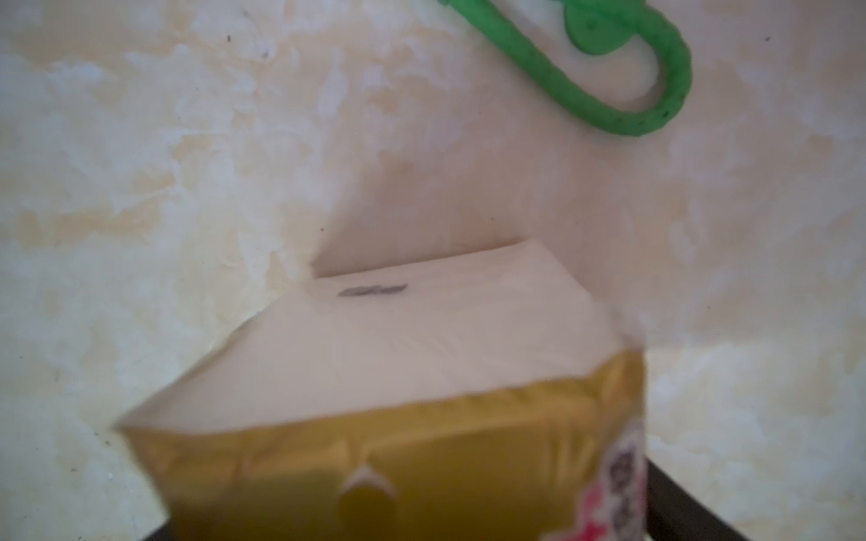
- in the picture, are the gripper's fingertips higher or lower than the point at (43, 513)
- higher
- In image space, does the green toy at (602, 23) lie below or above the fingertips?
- above
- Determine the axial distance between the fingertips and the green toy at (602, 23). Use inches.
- 1.9 in
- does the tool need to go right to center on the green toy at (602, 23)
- yep
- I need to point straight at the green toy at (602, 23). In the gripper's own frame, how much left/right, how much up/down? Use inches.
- right: 1.9 in, up: 4.2 in
